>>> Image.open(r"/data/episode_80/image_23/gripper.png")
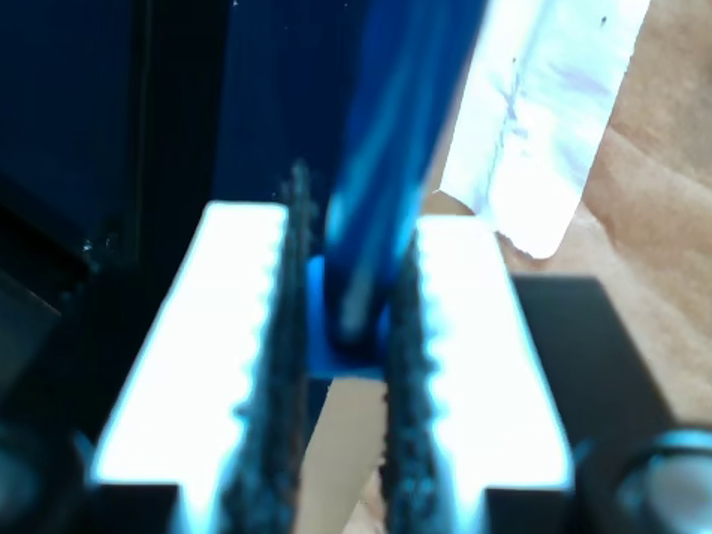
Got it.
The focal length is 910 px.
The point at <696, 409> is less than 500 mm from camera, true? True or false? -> True
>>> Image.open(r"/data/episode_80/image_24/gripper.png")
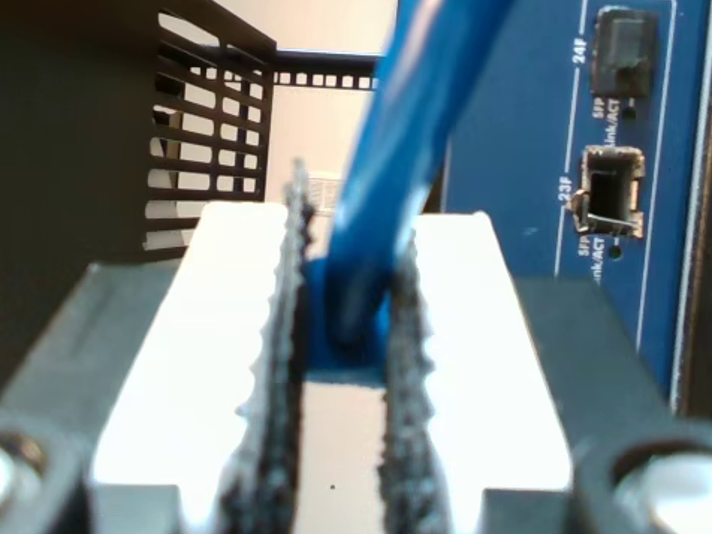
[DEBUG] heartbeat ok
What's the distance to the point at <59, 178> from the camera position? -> Close to 338 mm.
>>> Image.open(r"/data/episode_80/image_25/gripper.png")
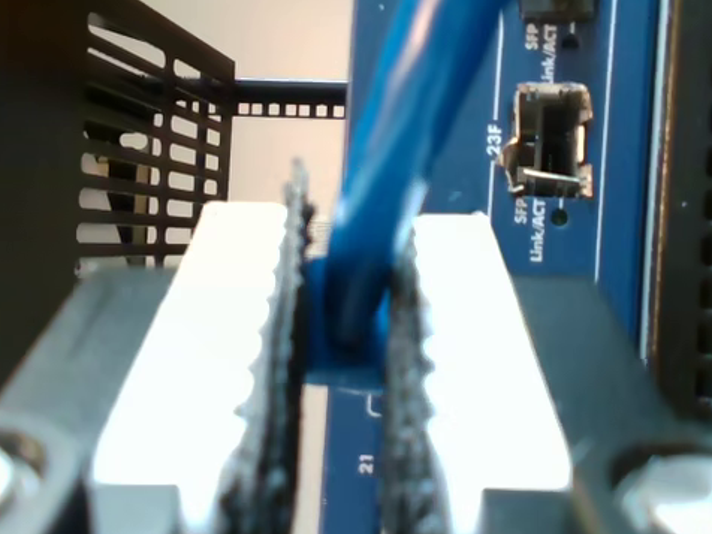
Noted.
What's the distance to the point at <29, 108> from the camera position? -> It's about 335 mm away.
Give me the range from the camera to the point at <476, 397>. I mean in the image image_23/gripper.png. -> Around 75 mm.
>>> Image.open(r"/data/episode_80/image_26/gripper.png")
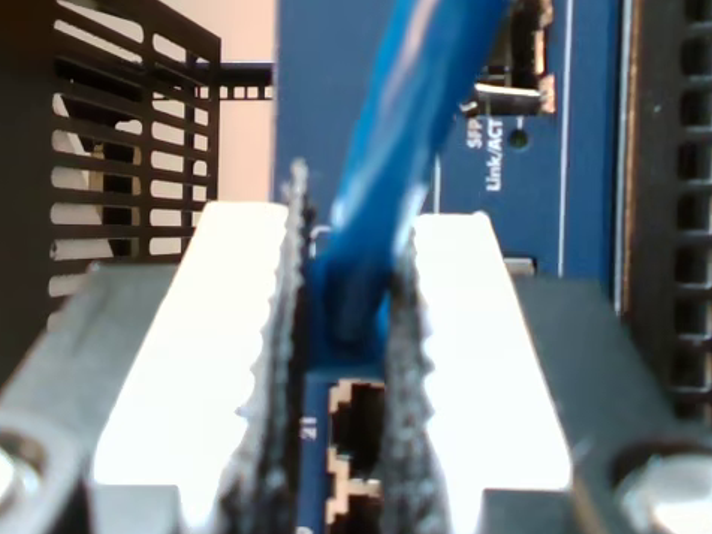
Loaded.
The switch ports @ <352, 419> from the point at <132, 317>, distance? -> I get 42 mm.
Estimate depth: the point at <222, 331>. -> The depth is 83 mm.
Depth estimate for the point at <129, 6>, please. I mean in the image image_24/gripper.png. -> The depth is 373 mm.
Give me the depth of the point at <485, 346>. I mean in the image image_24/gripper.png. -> Maybe 81 mm.
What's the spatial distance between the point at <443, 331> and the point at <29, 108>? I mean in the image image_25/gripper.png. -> They're about 289 mm apart.
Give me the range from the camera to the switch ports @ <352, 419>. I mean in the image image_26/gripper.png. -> That's 118 mm.
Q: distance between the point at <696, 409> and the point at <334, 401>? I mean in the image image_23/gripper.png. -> I get 148 mm.
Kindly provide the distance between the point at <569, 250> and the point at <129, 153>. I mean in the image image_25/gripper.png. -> roughly 326 mm
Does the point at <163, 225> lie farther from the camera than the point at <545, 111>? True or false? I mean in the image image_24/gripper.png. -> True
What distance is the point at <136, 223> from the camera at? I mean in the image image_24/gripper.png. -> 410 mm.
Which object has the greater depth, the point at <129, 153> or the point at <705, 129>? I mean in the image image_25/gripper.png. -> The point at <129, 153>, by depth.
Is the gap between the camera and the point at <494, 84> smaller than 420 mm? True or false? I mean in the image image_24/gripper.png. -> True
